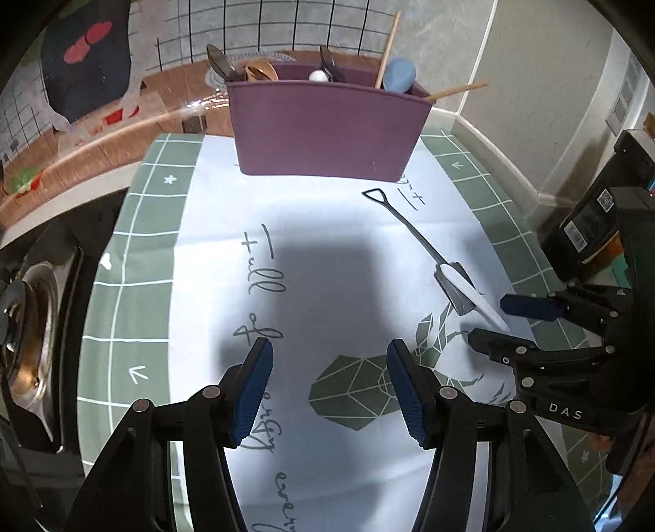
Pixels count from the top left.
At what distance from the camera does the spot at (446, 410) appear?
a) 6.7 cm
b) 3.4 cm
Answer: a) 6.7 cm
Is the spot at (355, 157) farther from the camera than the spot at (372, 354), or is it the other way around?
a) the spot at (355, 157)
b) the spot at (372, 354)
Answer: a) the spot at (355, 157)
I want to know how far the spot at (446, 410) is from the spot at (400, 95).
a) 47.4 cm
b) 22.2 cm
Answer: b) 22.2 cm
So how far away from us is the spot at (512, 182) in this picture?
a) 80.1 cm
b) 24.1 cm
c) 44.0 cm
Answer: b) 24.1 cm
Need depth of the spot at (271, 469) from the camera.
a) 5.9 cm
b) 3.1 cm
c) 11.2 cm
Answer: c) 11.2 cm
Is distance camera to the spot at (400, 95) smaller than 30 cm?
a) Yes
b) No
Answer: a) Yes
From where this photo was taken, how far away is the spot at (514, 163)?
a) 6.3 cm
b) 12.3 cm
c) 46.8 cm
d) 24.0 cm
Answer: d) 24.0 cm
